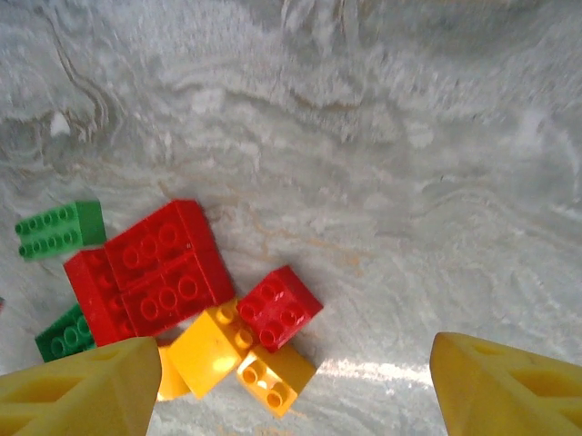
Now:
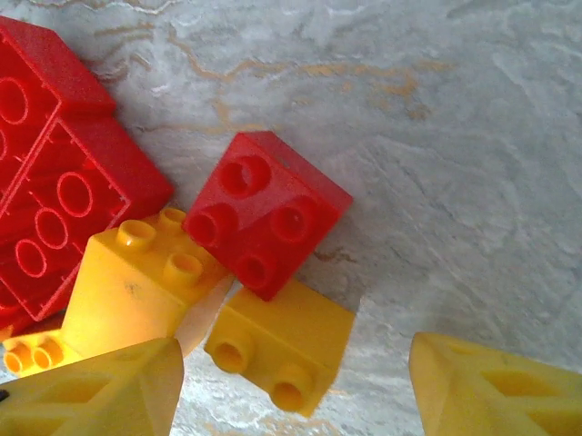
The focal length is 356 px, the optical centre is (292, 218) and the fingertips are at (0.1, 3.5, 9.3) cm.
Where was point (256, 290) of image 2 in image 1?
[268, 347]
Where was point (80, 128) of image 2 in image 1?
[202, 259]
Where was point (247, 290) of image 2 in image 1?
[263, 346]
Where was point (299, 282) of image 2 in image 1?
[290, 346]
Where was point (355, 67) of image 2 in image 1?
[332, 246]
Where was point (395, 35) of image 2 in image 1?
[351, 237]
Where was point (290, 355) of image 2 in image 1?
[278, 381]
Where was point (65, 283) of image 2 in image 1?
[165, 329]
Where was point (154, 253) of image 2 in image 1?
[231, 326]
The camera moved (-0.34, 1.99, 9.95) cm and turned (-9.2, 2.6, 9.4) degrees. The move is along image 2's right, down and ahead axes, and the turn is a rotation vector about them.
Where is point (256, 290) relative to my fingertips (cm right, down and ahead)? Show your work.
Same point in image 1: (268, 347)
Lens distortion: small
Without the rotation = (268, 347) rotated by (9.2, -2.6, -9.4) degrees = (269, 289)
Parallax in x = 269 - 256 = 13 px
Pixels from centre = 269 - 292 = -23 px
Depth = (focal length * move right - pixels from centre * move ahead) / parallax = (356 * (-0.34) - (-23) * 9.95) / 13 = (-121.04 - (-228.85)) / 13 = 107.81 / 13 = 8.3 cm
Right of the camera = (x - centre x) * depth / focal length = (256 - 292) * 8.3 / 356 = -0.8 cm
Down from the camera = (y - centre y) * depth / focal length = (290 - 218) * 8.3 / 356 = 1.7 cm
Offset = (right, down, depth) - fingertips = (-0.8, 1.7, 8.3) - (0.1, 3.5, 9.3) = (-0.9, -1.8, -1.0) cm
Is that point where the fingertips would close? no
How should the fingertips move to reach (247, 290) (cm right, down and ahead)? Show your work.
Same point in image 1: (263, 346)
Lens distortion: small, but the point shifts too little to triangulate reliably
Depth by eye ≈ 9.4 cm
Right of the camera = (x - centre x) * depth / focal length = (247 - 292) * 9.4 / 356 = -1.2 cm
Down from the camera = (y - centre y) * depth / focal length = (290 - 218) * 9.4 / 356 = 1.9 cm
Offset = (right, down, depth) - fingertips = (-1.2, 1.9, 9.4) - (0.1, 3.5, 9.3) = (-1.3, -1.6, 0.1) cm
Is that point where the fingertips would close? maybe
